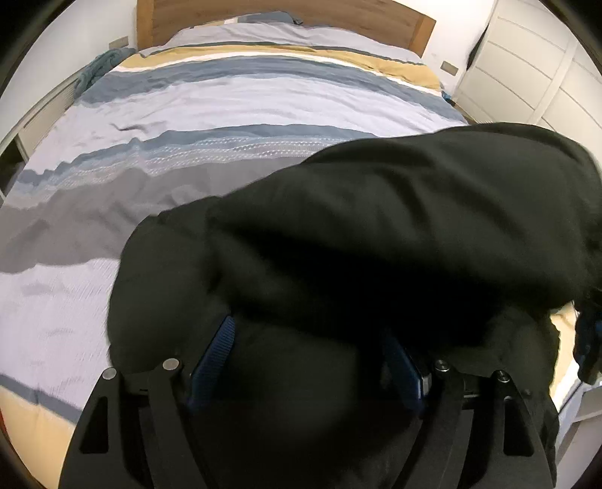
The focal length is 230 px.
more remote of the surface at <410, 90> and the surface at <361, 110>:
The surface at <410, 90>
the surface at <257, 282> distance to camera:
4.3 inches
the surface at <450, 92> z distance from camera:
48.5 inches
